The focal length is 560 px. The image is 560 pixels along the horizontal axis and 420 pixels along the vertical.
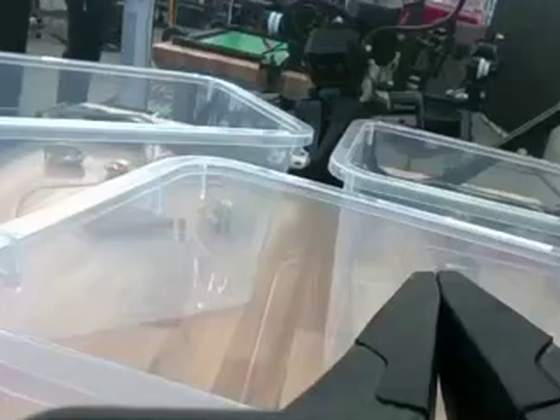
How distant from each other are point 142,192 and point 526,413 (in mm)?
256

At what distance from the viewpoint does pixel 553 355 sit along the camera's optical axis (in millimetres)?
66

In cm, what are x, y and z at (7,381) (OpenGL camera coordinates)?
(-6.7, -4.3, -15.7)

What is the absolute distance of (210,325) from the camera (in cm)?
43.0

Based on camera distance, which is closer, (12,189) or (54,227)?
(54,227)

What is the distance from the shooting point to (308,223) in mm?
337

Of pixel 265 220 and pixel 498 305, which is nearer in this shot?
pixel 498 305

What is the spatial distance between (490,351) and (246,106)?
17.25 inches

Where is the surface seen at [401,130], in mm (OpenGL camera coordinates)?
(105, 69, -473)

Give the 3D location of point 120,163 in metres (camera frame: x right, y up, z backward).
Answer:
(-0.091, 0.028, -0.352)

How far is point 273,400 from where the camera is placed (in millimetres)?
364

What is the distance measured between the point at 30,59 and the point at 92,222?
27.2cm

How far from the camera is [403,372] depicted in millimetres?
65

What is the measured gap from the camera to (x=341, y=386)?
0.06 metres

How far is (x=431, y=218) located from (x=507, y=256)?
0.04 meters

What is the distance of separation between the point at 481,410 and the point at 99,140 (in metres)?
0.30

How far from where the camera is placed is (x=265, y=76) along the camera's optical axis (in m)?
1.91

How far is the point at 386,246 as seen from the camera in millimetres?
295

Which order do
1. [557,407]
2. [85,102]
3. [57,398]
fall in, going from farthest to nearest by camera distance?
[85,102] > [57,398] > [557,407]

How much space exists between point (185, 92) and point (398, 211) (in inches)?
11.85

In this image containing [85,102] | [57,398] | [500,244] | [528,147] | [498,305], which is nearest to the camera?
[498,305]

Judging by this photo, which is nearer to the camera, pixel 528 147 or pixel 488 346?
pixel 488 346

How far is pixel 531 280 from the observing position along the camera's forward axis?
271 mm
